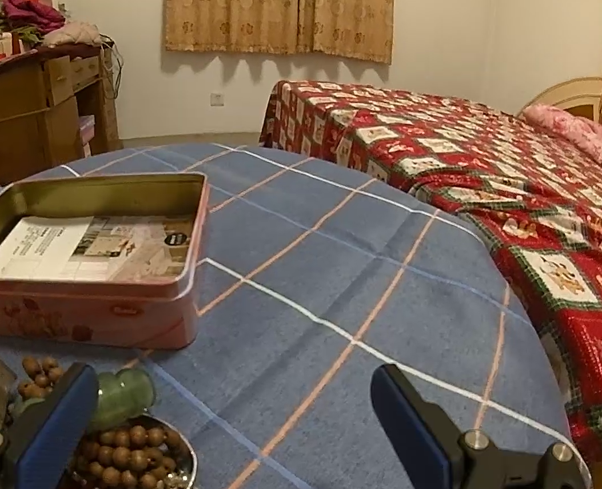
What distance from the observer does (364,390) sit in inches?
6.98

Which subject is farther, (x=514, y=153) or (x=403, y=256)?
(x=514, y=153)

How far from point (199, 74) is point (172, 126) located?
1.334ft

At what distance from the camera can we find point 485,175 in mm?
501

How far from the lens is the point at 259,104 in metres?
2.248

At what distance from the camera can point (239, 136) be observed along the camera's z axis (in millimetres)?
2325

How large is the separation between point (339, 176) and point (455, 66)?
268.9 cm

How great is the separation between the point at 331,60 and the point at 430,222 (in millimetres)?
2232

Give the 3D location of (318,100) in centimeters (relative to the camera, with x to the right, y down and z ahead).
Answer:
(6.6, -42.4, 97.9)

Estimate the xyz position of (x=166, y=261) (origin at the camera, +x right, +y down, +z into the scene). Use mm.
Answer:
(-101, 12, 250)

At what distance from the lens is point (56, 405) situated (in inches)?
2.54

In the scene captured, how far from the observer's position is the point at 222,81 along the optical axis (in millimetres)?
2086

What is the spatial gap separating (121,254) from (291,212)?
0.161 m

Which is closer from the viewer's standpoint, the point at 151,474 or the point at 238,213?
the point at 151,474

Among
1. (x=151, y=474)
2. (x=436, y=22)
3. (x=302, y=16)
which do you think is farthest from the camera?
(x=436, y=22)

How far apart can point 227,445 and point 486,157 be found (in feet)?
2.191

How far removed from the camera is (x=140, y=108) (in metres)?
2.013

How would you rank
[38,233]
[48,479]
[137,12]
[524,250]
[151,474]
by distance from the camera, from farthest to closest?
[137,12], [524,250], [38,233], [151,474], [48,479]

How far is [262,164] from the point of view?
1.379 feet

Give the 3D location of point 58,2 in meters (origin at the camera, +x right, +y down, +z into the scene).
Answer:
(-1.278, -1.463, 1.288)

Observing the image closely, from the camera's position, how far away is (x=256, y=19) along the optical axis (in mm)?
1844

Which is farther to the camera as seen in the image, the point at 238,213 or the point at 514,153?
the point at 514,153

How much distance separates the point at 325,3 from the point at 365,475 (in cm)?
237.0
